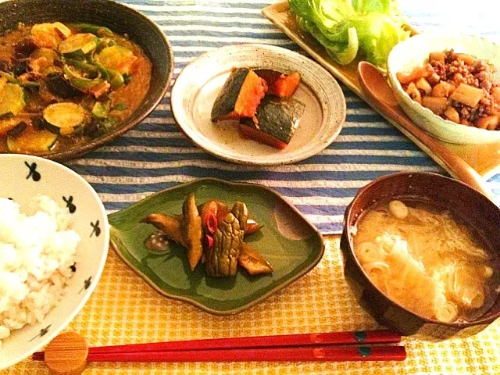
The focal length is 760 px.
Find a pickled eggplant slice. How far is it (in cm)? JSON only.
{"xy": [192, 230], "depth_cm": 49.4}
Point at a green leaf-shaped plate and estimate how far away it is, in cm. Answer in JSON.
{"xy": [201, 287], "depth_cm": 48.7}
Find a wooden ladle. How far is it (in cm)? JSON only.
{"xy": [412, 130], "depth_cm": 60.0}
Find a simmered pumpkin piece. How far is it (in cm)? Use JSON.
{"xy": [273, 122], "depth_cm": 58.0}
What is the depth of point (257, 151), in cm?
58.3
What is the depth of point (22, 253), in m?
0.458
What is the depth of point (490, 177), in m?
0.586
